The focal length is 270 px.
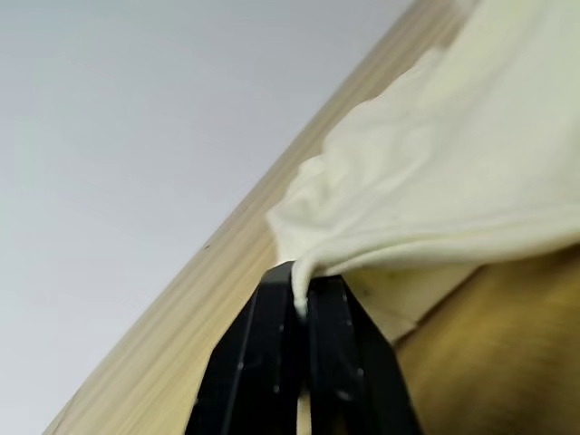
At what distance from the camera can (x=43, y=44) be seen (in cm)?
43.6

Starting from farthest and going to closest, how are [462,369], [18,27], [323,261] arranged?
[18,27] → [462,369] → [323,261]

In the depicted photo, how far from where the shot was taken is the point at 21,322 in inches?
18.28

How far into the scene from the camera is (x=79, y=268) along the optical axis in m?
0.49

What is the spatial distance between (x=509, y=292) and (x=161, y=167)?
547 millimetres

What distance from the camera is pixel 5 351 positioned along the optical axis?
0.46 meters

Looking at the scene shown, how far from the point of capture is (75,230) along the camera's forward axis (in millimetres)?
487

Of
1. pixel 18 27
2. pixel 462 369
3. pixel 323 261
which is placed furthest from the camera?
pixel 18 27

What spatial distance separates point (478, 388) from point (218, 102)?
56.6 cm

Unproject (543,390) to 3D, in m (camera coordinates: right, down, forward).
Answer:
(0.082, 0.051, 0.088)

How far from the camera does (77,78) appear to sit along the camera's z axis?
1.510 ft

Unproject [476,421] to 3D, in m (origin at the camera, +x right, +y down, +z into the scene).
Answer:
(0.063, 0.065, 0.094)

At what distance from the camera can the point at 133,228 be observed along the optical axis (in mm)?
518

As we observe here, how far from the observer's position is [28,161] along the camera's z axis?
0.45 meters

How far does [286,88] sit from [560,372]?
584mm

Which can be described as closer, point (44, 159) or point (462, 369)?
point (462, 369)

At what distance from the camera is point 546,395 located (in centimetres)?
8.7

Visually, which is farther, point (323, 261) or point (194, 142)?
point (194, 142)

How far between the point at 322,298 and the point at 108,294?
58.4cm

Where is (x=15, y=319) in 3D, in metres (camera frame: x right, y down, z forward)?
(-0.474, 0.147, 0.461)

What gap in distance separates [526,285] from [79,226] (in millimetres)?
608

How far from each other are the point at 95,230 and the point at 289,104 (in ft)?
1.44

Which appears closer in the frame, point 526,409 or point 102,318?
point 526,409
